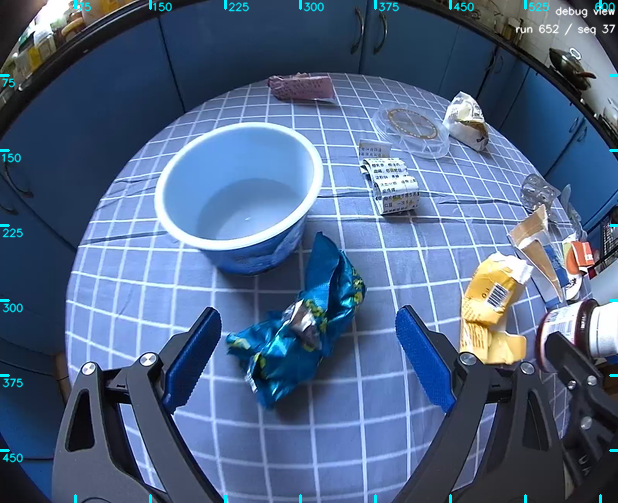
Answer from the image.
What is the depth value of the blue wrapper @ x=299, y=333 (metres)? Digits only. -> 0.098
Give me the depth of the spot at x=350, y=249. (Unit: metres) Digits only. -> 0.148
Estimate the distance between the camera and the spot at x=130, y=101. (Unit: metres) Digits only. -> 0.233
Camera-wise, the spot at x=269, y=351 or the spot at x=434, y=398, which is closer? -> spot at x=434, y=398
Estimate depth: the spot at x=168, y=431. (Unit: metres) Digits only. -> 0.040
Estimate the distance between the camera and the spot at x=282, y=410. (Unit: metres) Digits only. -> 0.103
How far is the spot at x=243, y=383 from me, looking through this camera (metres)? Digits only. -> 0.109
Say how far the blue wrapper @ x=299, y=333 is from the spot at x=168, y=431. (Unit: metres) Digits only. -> 0.068
